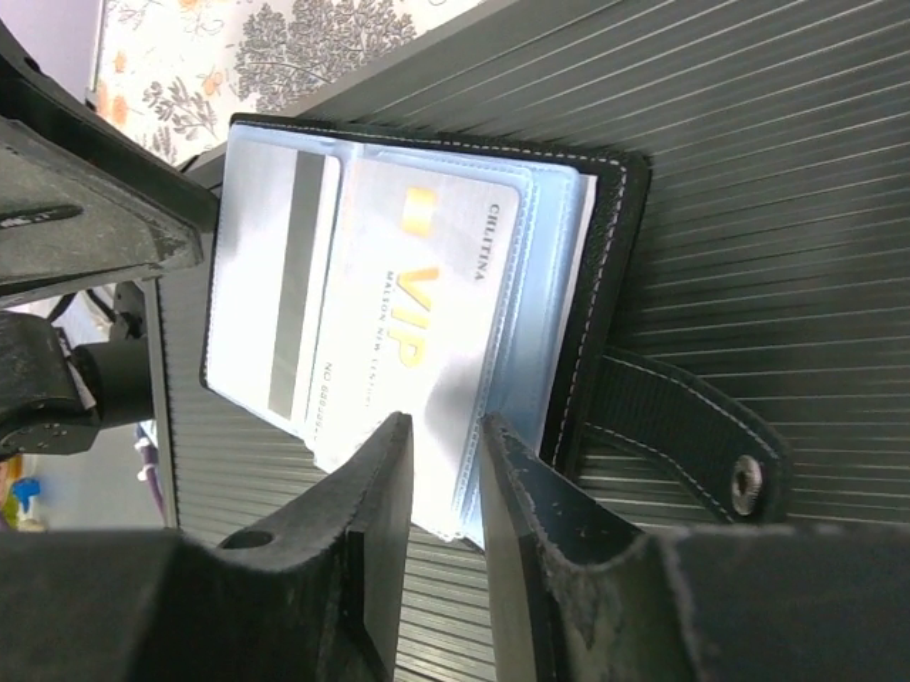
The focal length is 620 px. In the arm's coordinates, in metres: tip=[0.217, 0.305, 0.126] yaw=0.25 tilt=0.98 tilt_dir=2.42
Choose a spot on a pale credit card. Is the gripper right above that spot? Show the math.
Pale credit card: at (423, 235)
Where the gripper would land: (454, 420)
Error right in the image ≈ -0.011 m
Error up in the image ≈ 0.046 m
Image right, in the arm's axes = (cos(yaw), sin(yaw)) = (cos(0.25), sin(0.25)) = (0.969, 0.247)
Image up, in the arm's axes = (-sin(yaw), cos(yaw)) = (-0.247, 0.969)
Move = error right * image right + error up * image up = -0.011 * (0.969, 0.247) + 0.046 * (-0.247, 0.969) = (-0.022, 0.042) m
Target = tip + move = (0.217, 0.305) + (-0.022, 0.042) = (0.195, 0.347) m
Length of the move = sqrt((-0.022)^2 + 0.042^2) = 0.047 m
Lined up (within 0.02 m)? 0.047 >= 0.02, so no
